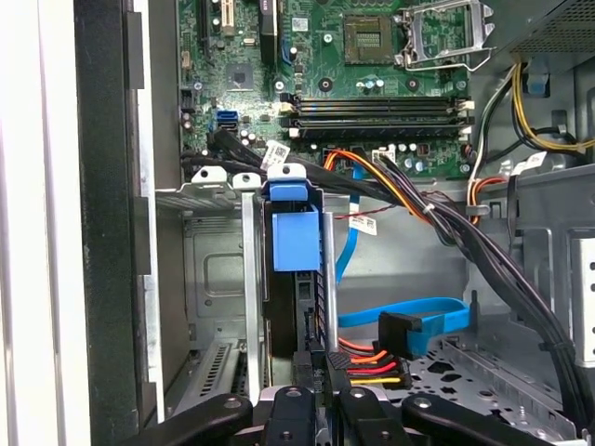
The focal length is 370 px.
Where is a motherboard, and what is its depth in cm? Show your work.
Location: (307, 74)
Endpoints: (180, 89), (467, 89)
Size in the image = 467 - 180 = 287 px
Physical size ≈ 24.3 cm
Depth = focal length × physical size / size in the image = 370 × 24.3 / 287 = 31.3 cm
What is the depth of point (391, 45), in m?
0.313
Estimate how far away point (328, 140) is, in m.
0.305
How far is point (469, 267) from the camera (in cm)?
27.3
